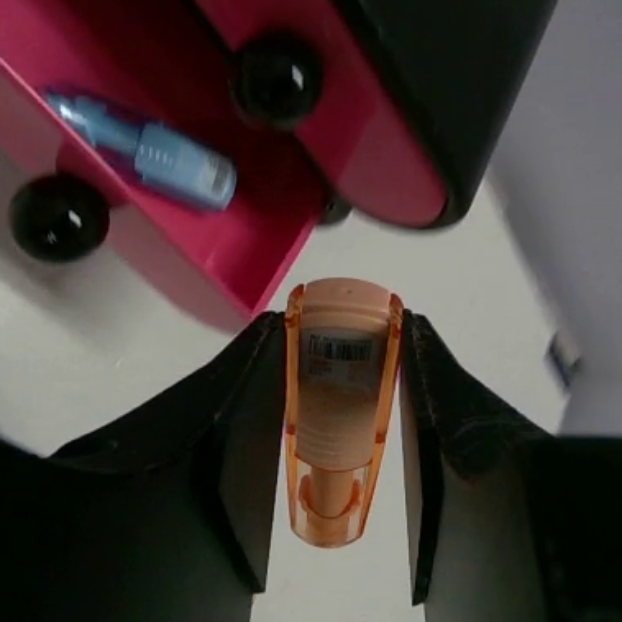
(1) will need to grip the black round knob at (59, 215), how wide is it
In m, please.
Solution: 0.029
